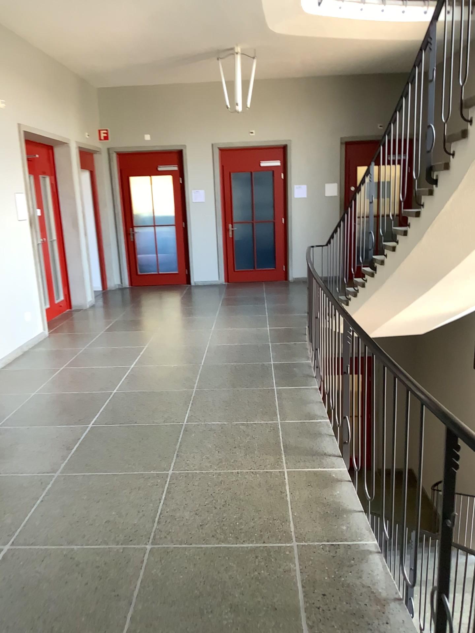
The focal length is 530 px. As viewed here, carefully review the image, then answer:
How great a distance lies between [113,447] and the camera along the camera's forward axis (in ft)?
11.4

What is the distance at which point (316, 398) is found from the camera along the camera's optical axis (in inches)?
165

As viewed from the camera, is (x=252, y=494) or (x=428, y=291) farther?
(x=428, y=291)

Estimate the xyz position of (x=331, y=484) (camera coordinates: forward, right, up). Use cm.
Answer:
(297, 54, -99)

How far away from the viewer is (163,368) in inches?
196

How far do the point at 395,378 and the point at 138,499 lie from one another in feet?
5.16

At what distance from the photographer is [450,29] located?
3152 millimetres

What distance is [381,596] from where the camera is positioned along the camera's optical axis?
2123 mm

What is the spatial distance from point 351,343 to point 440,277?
1.91 metres

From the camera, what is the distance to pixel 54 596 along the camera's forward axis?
2.19 meters

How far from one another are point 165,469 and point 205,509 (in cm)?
49

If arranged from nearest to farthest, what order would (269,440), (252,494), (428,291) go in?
(252,494) → (269,440) → (428,291)

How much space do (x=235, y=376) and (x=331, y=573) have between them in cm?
256

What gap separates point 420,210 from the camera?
12.6 ft

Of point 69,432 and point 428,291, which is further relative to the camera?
point 428,291

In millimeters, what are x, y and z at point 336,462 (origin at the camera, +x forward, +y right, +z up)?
(3215, 612, -935)

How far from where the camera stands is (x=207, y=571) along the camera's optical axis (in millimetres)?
2311

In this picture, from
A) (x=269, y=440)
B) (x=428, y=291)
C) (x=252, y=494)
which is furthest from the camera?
(x=428, y=291)

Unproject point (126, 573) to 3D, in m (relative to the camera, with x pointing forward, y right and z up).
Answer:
(2.31, -0.48, -1.16)

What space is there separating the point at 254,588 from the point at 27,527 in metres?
1.23

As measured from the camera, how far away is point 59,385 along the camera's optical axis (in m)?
4.61

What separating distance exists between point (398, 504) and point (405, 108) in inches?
125
